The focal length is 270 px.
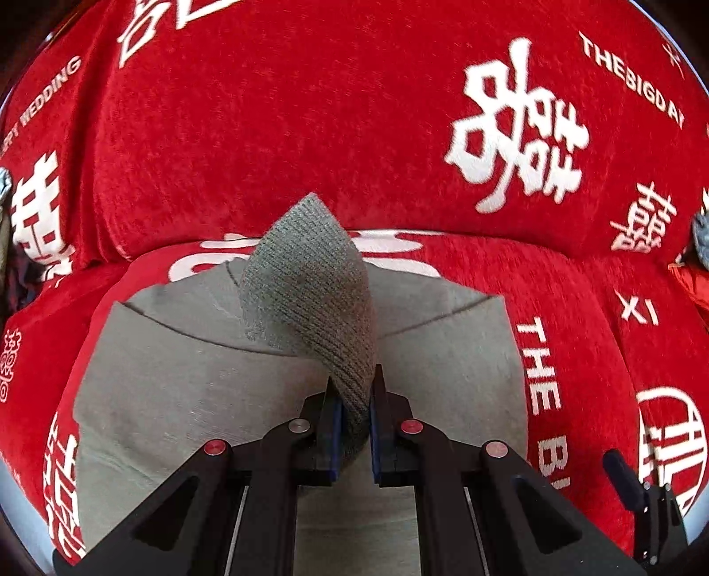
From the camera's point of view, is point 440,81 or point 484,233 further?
point 484,233

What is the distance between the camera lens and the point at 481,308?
0.219m

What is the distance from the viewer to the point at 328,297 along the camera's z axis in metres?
0.089

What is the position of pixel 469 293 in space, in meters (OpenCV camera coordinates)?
(0.108, -0.009, 0.248)

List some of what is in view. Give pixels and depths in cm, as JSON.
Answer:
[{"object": "red printed sofa cover", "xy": [275, 132], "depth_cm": 21.3}, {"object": "small grey knit garment", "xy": [186, 380], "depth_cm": 19.8}]

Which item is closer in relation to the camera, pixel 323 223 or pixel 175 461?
pixel 323 223

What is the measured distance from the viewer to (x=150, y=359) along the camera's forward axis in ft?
0.682

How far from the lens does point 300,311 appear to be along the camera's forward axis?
0.087 m

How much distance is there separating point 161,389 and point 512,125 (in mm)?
416

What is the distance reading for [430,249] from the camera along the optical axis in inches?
12.10

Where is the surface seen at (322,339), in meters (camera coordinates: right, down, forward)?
(-0.011, 0.012, 0.089)

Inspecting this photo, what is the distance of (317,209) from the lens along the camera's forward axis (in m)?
0.085

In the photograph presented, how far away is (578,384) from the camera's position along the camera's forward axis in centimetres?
18.9

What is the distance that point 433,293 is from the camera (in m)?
0.247

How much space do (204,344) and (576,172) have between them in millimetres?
446

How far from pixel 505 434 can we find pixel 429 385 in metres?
0.071

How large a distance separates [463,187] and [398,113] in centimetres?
10.1
